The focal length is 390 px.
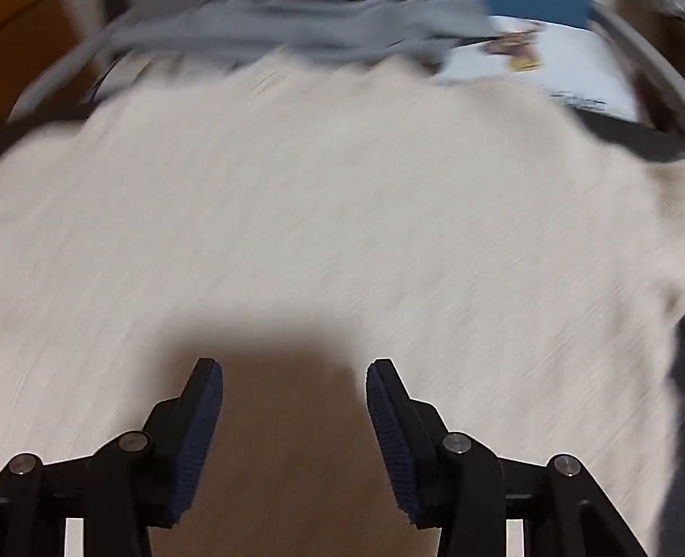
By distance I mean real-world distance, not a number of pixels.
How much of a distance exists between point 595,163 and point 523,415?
7.29 inches

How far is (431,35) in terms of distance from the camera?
0.51 meters

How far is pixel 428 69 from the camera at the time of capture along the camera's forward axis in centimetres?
52.4

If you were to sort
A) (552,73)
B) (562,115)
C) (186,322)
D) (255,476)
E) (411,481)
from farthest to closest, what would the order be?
(552,73)
(562,115)
(186,322)
(255,476)
(411,481)

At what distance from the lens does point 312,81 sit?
0.29m

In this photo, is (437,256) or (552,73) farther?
(552,73)

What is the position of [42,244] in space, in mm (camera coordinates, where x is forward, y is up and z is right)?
(209, 23, -207)

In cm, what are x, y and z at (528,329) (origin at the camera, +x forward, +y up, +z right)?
(16.3, -2.3, 8.6)

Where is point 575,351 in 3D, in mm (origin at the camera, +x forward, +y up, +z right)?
(153, -34, 109)

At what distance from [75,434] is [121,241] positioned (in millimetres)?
120

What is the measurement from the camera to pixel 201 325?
173mm

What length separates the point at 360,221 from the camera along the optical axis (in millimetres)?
205

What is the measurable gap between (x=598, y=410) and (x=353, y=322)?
0.12 meters

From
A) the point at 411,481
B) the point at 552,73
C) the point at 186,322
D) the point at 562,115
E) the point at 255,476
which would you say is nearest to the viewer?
the point at 411,481

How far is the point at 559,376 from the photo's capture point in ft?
0.49

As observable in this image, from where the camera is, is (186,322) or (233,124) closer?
(186,322)

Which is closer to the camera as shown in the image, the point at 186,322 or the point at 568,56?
the point at 186,322

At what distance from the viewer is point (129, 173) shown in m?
0.24

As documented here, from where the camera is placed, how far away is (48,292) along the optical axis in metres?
0.19

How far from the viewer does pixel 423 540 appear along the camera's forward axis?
124 millimetres

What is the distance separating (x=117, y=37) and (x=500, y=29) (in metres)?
0.84

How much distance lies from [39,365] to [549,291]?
0.27m

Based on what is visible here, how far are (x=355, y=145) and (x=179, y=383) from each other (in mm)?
177
